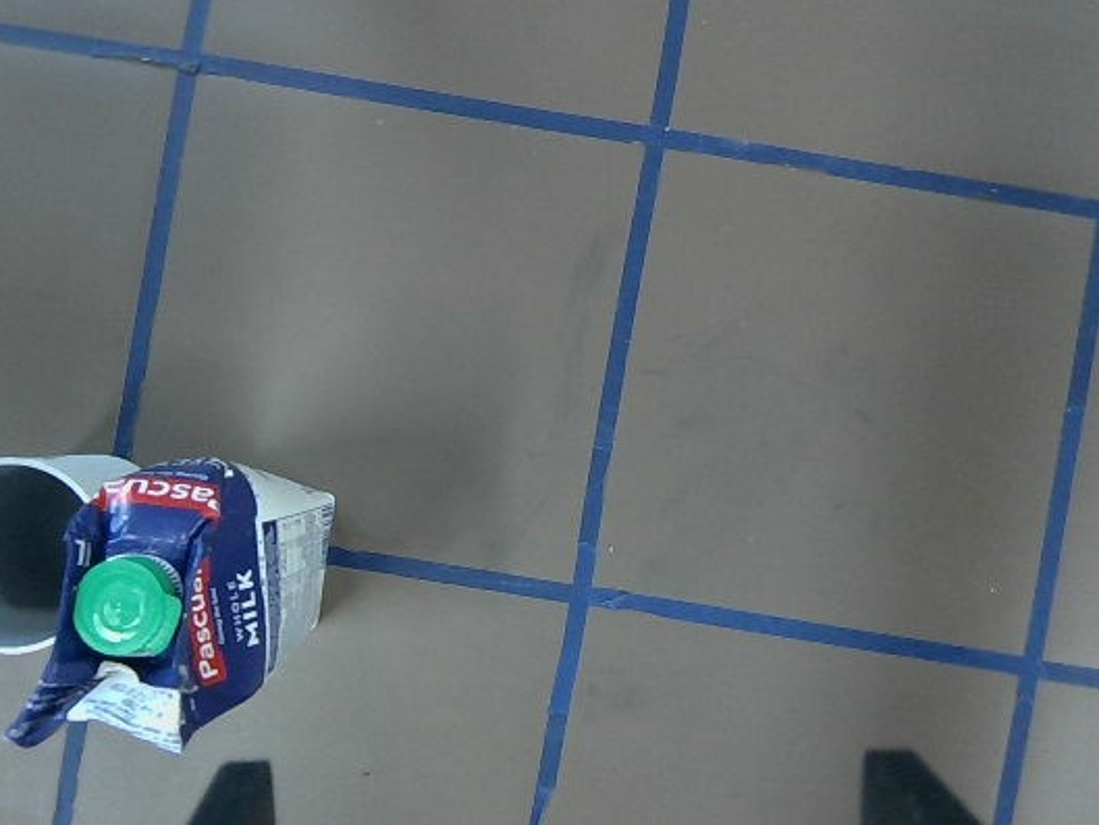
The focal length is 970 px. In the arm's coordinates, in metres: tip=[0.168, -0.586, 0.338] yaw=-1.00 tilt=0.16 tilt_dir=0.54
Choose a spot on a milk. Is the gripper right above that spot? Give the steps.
Milk: at (175, 607)
Where the gripper would land: (514, 571)
Gap right in the image ≈ -0.108 m
Gap up in the image ≈ 0.012 m, after correcting for the viewing angle (in raw pixels, the point is below the landing spot)
Image right, in the arm's axes = (cos(yaw), sin(yaw)) = (cos(-1.00), sin(-1.00)) = (0.540, -0.841)
Image up, in the arm's axes = (-sin(yaw), cos(yaw)) = (0.841, 0.540)
Move = gap right · image right + gap up · image up = -0.108 · (0.540, -0.841) + 0.012 · (0.841, 0.540) = (-0.048, 0.097) m
Target = tip + move = (0.168, -0.586) + (-0.048, 0.097) = (0.120, -0.489) m
Distance to move = √((-0.048)² + 0.097²) = 0.108 m
Lined up (within 0.02 m)? 0.108 ≥ 0.02, so no
